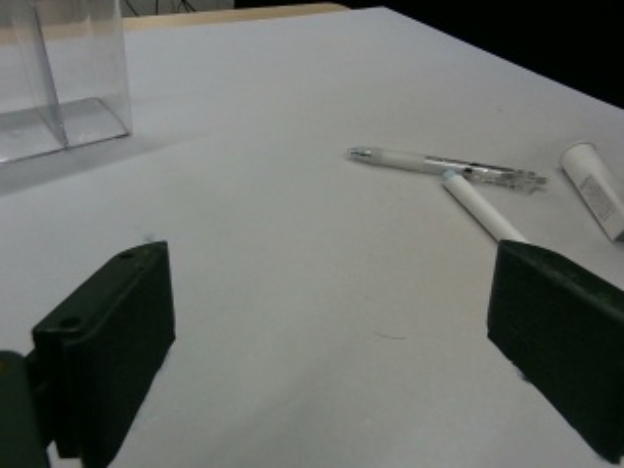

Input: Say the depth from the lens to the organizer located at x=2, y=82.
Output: The organizer located at x=2, y=82 lies at roughly 0.212 m from the camera.
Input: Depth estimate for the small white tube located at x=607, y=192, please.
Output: The scene depth at the small white tube located at x=607, y=192 is 0.292 m.
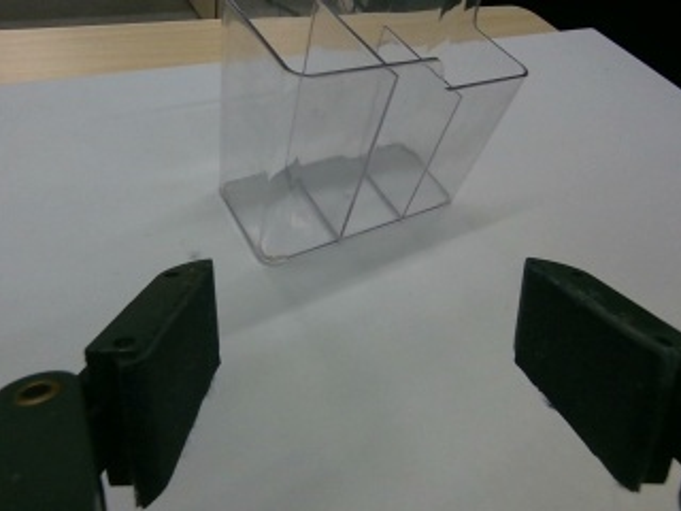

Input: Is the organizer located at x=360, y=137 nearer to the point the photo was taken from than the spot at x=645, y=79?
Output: Yes.
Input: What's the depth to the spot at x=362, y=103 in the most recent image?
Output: The depth of the spot at x=362, y=103 in the most recent image is 0.165 m.
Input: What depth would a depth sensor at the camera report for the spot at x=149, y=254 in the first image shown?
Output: By my estimate, the spot at x=149, y=254 in the first image shown is 0.086 m from the camera.
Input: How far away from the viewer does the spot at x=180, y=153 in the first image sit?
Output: From the lens, the spot at x=180, y=153 in the first image is about 0.271 m away.
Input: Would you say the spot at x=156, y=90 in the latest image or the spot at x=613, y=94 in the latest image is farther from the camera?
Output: Comparing how far the spot at x=156, y=90 in the latest image and the spot at x=613, y=94 in the latest image are from the camera, the farther is the spot at x=613, y=94 in the latest image.
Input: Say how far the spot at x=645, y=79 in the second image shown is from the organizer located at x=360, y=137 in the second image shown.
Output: A straight line from the spot at x=645, y=79 in the second image shown to the organizer located at x=360, y=137 in the second image shown would be 0.422 m long.
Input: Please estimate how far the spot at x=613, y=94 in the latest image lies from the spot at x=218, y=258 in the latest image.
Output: The distance from the spot at x=613, y=94 in the latest image to the spot at x=218, y=258 in the latest image is 0.396 m.
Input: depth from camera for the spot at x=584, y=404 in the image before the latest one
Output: The scene depth at the spot at x=584, y=404 in the image before the latest one is 0.074 m.
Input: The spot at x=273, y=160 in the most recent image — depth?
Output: The spot at x=273, y=160 in the most recent image appears at a camera distance of 0.178 m.
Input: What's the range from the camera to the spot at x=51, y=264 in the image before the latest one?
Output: The z-distance from the camera to the spot at x=51, y=264 in the image before the latest one is 0.189 m.
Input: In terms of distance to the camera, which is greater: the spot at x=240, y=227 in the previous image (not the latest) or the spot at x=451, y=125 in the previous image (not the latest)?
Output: Of the spot at x=240, y=227 in the previous image (not the latest) and the spot at x=451, y=125 in the previous image (not the latest), the more distant from the viewpoint is the spot at x=451, y=125 in the previous image (not the latest).
